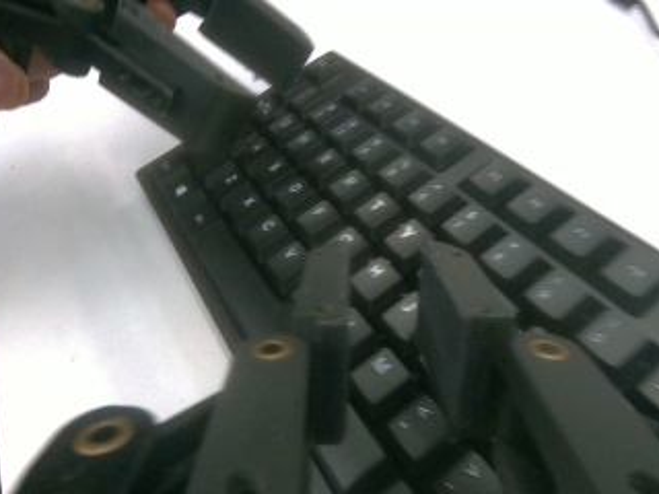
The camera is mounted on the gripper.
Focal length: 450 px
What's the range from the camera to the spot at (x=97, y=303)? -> 8.1 inches.
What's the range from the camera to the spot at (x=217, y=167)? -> 8.4 inches.
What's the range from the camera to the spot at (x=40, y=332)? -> 8.0 inches.
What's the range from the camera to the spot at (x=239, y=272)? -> 6.8 inches.
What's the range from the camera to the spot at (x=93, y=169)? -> 10.6 inches.
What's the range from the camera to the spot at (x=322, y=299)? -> 3.1 inches.
